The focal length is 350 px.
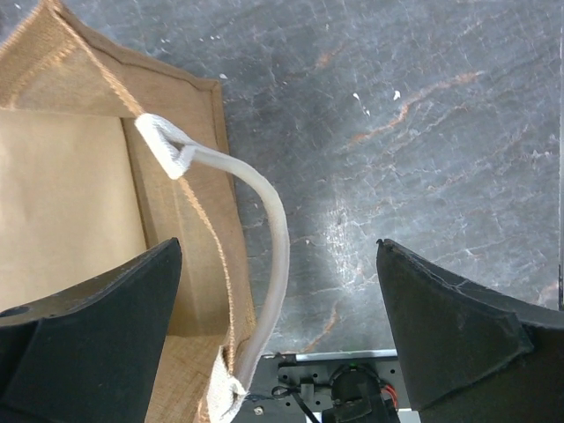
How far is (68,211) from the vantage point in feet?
1.103

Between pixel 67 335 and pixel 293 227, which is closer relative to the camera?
pixel 67 335

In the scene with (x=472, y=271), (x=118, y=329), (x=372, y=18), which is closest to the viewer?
(x=118, y=329)

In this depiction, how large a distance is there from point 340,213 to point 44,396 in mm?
380

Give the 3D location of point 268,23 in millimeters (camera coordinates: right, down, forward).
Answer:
(-16, -221, 400)

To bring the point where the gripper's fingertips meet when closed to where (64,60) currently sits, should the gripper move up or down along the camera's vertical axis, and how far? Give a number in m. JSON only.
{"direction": "up", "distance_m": 0.107}

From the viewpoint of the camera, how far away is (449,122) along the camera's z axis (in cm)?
40.2

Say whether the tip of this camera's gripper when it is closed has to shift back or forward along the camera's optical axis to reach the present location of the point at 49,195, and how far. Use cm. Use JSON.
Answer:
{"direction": "forward", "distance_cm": 16.7}

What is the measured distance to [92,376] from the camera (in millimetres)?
80

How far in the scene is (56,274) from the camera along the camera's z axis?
32.5cm

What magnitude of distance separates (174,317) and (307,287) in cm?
18.1

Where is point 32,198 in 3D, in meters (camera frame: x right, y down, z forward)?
(-0.220, -0.012, 0.300)

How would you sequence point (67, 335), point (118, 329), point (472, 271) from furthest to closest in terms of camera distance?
point (472, 271) > point (118, 329) > point (67, 335)

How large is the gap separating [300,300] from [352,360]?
0.353 ft

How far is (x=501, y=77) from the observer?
391 millimetres

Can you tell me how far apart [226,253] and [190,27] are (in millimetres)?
330

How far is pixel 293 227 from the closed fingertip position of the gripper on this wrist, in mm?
283

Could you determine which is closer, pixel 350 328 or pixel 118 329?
pixel 118 329

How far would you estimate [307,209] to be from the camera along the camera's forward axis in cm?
42.8

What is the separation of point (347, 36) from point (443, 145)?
17.1 centimetres

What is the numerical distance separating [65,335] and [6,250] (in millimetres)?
284

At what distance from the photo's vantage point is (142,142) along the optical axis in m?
0.429

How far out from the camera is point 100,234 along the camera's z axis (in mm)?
369

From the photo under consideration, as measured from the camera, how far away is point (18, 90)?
20.7 cm

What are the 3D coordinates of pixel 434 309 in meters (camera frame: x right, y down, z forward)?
(0.042, 0.027, 0.094)

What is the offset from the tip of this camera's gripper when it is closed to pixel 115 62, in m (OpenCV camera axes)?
(-0.095, -0.105, 0.050)

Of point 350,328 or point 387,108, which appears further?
point 350,328
